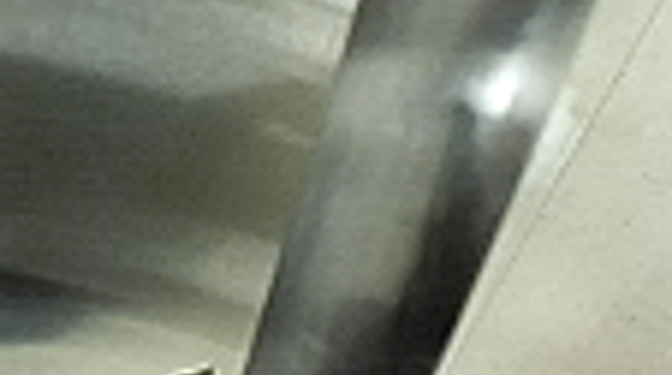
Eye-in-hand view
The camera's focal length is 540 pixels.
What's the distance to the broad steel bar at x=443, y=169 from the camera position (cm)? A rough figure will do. 9
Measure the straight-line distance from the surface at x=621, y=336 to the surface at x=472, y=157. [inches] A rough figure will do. 33
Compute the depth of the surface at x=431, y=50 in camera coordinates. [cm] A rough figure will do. 9
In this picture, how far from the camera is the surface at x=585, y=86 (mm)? 695
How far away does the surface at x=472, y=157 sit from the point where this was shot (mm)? 91
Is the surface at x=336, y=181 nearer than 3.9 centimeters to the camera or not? No.
